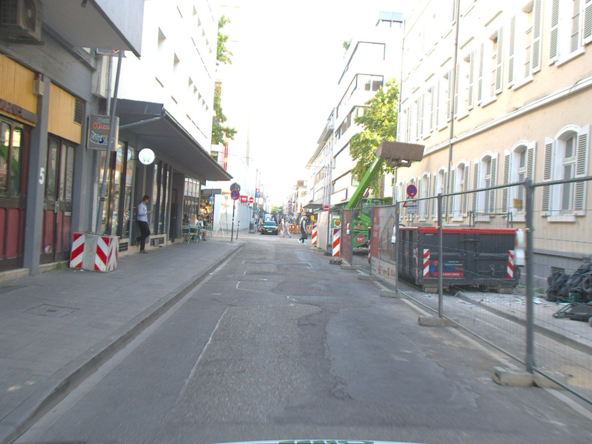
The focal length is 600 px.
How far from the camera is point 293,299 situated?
39.2 feet

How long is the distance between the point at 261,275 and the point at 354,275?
313 centimetres

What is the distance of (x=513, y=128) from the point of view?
61.3 ft

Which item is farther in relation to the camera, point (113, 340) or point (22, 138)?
point (22, 138)

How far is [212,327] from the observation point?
8.40 meters

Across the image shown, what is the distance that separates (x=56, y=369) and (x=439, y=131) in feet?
78.1

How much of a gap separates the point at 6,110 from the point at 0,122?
310 mm

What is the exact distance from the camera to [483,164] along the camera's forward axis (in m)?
21.3

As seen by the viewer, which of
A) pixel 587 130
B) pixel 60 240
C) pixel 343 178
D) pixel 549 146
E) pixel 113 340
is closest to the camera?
pixel 113 340

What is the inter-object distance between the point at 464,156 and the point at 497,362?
17236 millimetres

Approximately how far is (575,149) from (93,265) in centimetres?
1190

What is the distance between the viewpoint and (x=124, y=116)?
48.5 feet

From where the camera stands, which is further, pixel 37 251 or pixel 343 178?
pixel 343 178

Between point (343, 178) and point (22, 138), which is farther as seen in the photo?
point (343, 178)

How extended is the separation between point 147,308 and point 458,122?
59.4ft

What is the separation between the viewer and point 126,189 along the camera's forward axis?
1784 centimetres

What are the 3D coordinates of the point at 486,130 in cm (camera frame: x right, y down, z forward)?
(669, -308, 2096)

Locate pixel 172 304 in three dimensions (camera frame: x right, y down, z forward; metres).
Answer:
(-2.13, 1.36, 10.33)

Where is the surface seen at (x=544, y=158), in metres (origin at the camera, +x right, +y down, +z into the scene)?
(6.79, -1.67, 16.36)

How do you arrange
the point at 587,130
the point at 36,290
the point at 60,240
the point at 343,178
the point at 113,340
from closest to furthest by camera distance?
the point at 113,340 → the point at 36,290 → the point at 60,240 → the point at 587,130 → the point at 343,178

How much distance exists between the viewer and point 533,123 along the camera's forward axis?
1710cm

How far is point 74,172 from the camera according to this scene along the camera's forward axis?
13465 mm

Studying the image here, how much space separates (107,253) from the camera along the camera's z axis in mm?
13013
